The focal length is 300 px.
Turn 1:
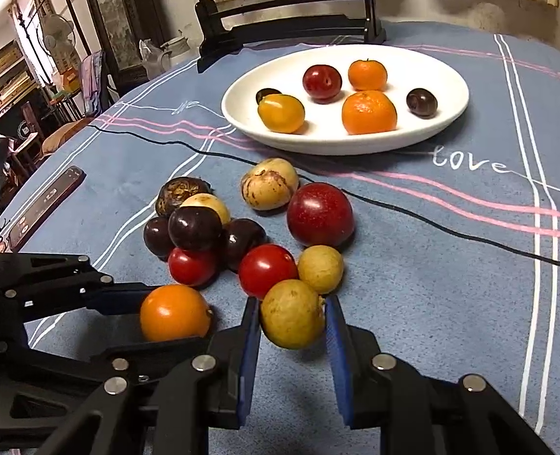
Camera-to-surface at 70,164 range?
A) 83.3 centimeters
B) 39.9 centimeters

B)

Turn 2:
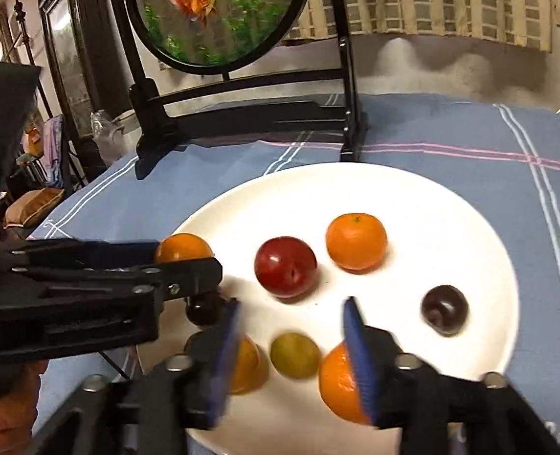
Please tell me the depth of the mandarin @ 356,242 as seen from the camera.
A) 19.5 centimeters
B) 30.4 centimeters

A)

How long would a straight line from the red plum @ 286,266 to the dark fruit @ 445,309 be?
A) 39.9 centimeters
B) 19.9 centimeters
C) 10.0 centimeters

C)

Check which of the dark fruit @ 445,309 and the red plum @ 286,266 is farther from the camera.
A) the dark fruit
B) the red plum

B)

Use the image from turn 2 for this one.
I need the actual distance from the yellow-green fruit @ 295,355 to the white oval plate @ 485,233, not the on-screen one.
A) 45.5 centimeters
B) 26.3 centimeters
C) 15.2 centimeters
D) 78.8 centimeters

C)

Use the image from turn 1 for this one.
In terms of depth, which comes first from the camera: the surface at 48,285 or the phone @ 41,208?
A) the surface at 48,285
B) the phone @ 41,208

A)

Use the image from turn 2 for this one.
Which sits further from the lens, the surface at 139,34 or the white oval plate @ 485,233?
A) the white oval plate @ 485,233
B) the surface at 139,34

B)

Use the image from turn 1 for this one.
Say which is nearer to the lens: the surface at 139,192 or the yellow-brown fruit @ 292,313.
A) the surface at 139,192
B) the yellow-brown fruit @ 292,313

B)

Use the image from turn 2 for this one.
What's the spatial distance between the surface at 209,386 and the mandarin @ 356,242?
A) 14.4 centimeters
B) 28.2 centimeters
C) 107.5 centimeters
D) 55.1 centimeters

A)

